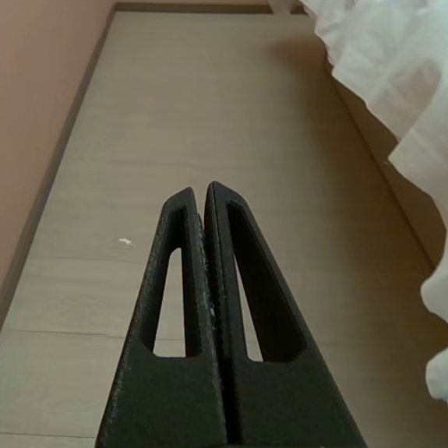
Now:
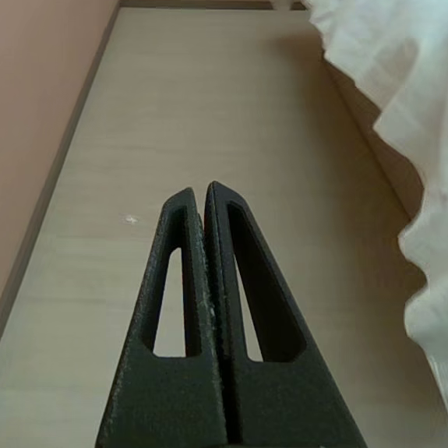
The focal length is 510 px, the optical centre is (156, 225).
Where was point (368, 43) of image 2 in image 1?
[381, 62]
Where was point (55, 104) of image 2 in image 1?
[46, 118]
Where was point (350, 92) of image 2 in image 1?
[355, 102]
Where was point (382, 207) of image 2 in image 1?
[390, 227]
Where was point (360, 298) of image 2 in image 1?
[368, 328]
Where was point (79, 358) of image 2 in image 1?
[69, 398]
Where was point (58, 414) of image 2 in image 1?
out of view
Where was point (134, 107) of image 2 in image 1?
[129, 118]
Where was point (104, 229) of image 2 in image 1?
[97, 251]
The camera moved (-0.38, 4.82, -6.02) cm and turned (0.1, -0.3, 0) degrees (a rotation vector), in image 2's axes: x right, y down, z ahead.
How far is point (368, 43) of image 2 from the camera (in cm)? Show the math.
Match in image 1: (381, 62)
Lens distortion: small
Corrected for the turn = (381, 62) rotated by (-0.1, 0.3, 0) degrees = (384, 63)
Disparity in y = 63 - 43 = 20 px
Pixels from centre = 63 - 225 = -162 px
Depth = (focal length * move down - pixels from centre * move ahead) / disparity = (510 * 4.82 - (-162) * (-6.02)) / 20 = (2458.2 - 975.24) / 20 = 1482.96 / 20 = 74.1 cm
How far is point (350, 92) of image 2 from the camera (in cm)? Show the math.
Match in image 1: (355, 102)
Lens distortion: small
Corrected for the turn = (355, 102) rotated by (-0.1, 0.3, 0) degrees = (358, 103)
Disparity in y = 103 - 92 = 11 px
Pixels from centre = 103 - 225 = -122 px
Depth = (focal length * move down - pixels from centre * move ahead) / disparity = (510 * 4.82 - (-122) * (-6.02)) / 11 = (2458.2 - 734.44) / 11 = 1723.76 / 11 = 156.7 cm
